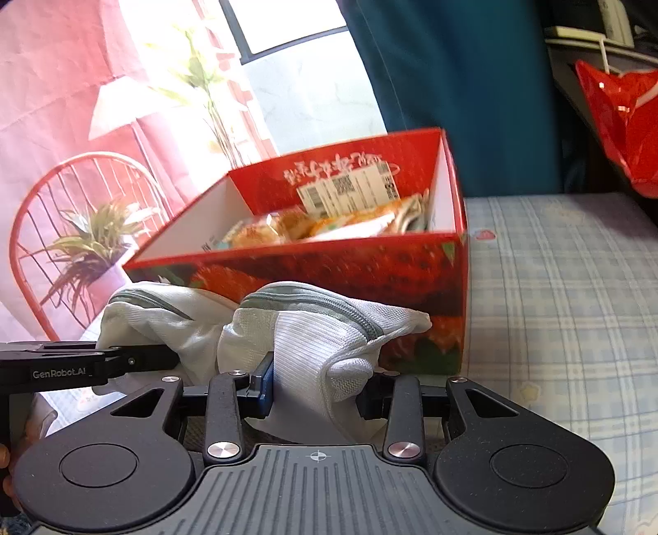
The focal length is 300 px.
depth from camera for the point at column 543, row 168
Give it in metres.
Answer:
I'd estimate 0.35 m.
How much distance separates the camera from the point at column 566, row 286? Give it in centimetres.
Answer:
I'd say 23 cm.
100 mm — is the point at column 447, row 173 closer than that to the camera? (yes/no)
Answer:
No
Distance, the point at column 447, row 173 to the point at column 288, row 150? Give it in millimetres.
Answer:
Approximately 1944 mm.
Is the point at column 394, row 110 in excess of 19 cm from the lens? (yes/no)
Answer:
Yes
